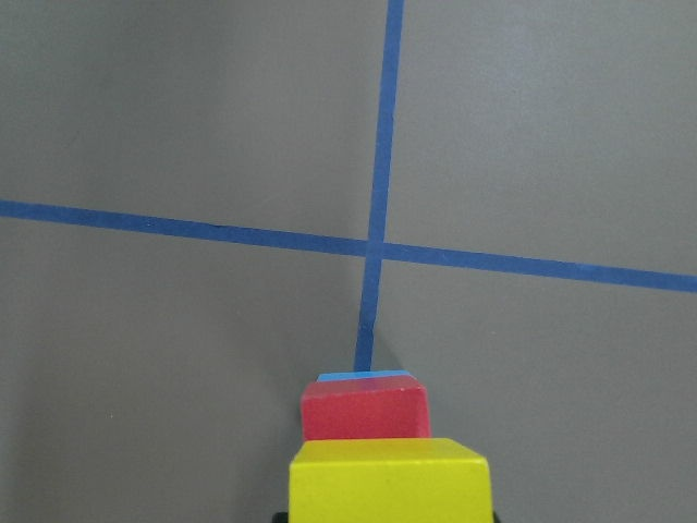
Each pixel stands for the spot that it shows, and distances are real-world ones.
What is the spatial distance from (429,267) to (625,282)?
0.117 metres

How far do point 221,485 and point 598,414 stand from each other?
0.725ft

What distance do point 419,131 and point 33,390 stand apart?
0.905ft

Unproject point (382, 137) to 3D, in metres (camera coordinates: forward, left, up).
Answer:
(0.309, -0.021, 0.077)

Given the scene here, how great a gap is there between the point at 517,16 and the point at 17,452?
398mm

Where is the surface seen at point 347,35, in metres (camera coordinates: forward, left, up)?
(0.315, 0.000, 0.142)

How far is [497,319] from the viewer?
0.298m

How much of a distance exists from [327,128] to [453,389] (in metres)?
0.174

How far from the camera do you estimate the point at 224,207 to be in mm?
305

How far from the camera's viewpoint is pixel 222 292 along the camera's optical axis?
30.0cm

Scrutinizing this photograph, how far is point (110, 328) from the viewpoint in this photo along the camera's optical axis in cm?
29.8

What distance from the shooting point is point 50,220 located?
30.4 centimetres

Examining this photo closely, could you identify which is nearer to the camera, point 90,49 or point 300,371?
point 300,371

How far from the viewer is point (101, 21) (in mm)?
318

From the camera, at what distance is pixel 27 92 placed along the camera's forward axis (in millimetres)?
313

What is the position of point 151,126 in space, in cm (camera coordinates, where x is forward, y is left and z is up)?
(31.0, 12.1, 8.4)

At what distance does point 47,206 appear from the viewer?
0.305 metres

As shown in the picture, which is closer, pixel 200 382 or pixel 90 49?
pixel 200 382

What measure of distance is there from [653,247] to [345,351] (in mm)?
195

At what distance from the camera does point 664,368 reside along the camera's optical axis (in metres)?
0.296

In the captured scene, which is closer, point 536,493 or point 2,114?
point 536,493
